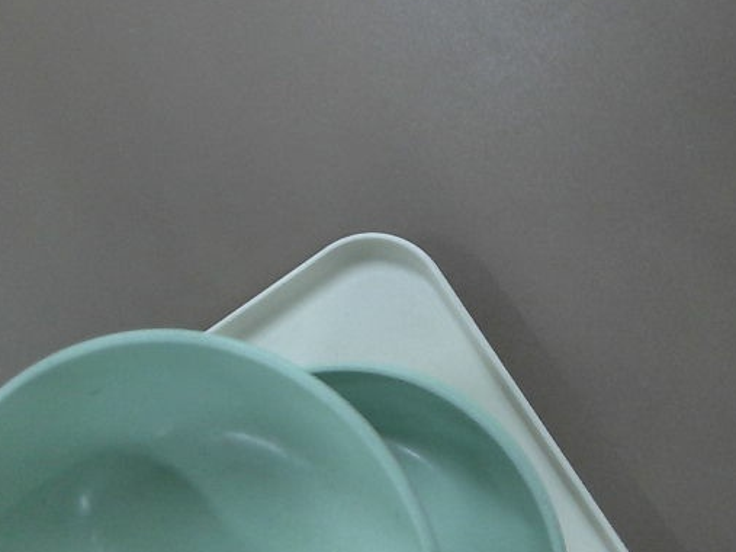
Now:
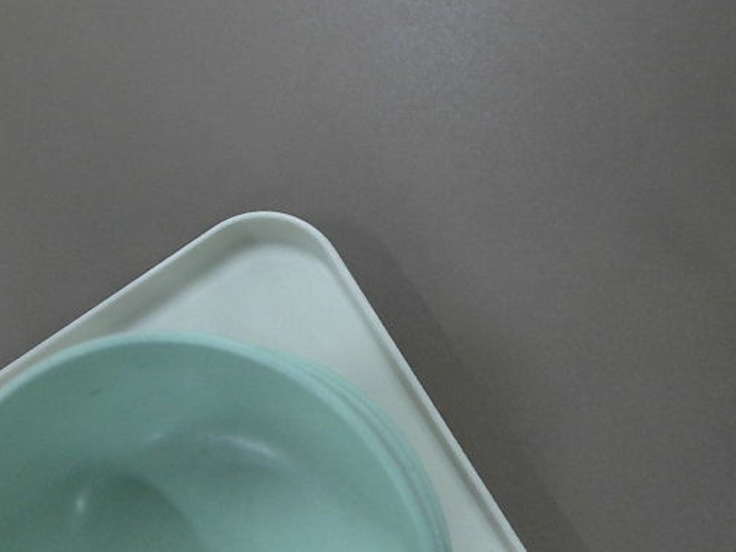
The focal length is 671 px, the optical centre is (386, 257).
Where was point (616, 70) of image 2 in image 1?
[700, 93]
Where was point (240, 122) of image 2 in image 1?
[344, 150]
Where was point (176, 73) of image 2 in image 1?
[284, 105]
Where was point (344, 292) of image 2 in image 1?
[446, 306]
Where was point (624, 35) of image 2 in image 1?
[708, 59]
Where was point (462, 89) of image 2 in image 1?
[552, 114]
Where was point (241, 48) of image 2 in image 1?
[344, 81]
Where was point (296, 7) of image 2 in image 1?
[394, 41]
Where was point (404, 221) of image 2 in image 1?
[500, 239]
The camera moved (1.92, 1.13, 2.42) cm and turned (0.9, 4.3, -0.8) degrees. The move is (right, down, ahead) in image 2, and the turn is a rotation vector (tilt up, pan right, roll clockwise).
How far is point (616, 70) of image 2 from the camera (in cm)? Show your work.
Same point in image 1: (700, 93)
Lens distortion: small
With the camera's turn undone = (700, 93) rotated by (-0.9, -4.3, 0.8) degrees = (642, 113)
Disparity in y = 113 - 70 = 43 px
Pixels from centre = 113 - 257 = -144 px
Depth = (focal length * move down - pixels from centre * move ahead) / disparity = (671 * 1.13 - (-144) * 2.42) / 43 = (758.23 - (-348.48)) / 43 = 1106.71 / 43 = 25.7 cm
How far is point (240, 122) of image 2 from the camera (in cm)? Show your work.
Same point in image 1: (344, 150)
Lens distortion: small
With the camera's turn undone = (344, 150) rotated by (-0.9, -4.3, 0.8) degrees = (295, 159)
Disparity in x = 295 - 240 = 55 px
Pixels from centre = 295 - 386 = -91 px
Depth = (focal length * move right - pixels from centre * move ahead) / disparity = (671 * 1.92 - (-91) * 2.42) / 55 = (1288.32 - (-220.22)) / 55 = 1508.54 / 55 = 27.4 cm
